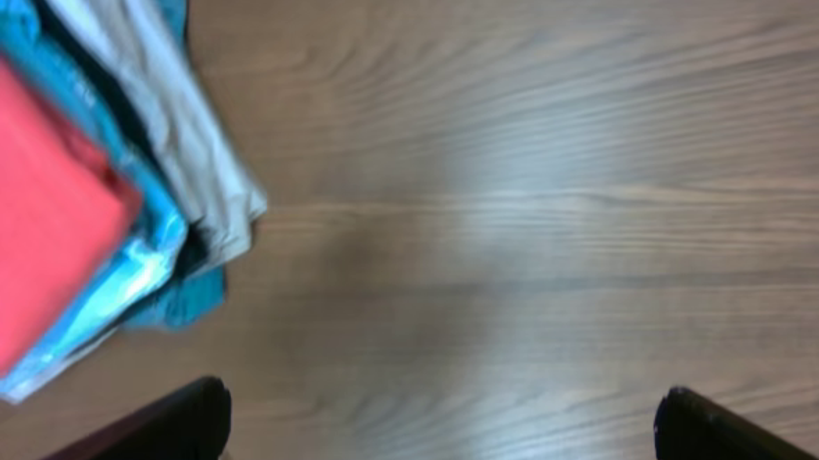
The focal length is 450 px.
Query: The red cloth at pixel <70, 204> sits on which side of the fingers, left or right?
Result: left
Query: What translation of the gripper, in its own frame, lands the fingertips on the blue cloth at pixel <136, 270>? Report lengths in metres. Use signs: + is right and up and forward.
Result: [-0.186, -0.061, 0.163]
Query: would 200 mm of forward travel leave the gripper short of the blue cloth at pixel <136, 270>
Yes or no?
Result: no
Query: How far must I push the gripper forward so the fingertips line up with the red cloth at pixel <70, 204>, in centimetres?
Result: 13.5
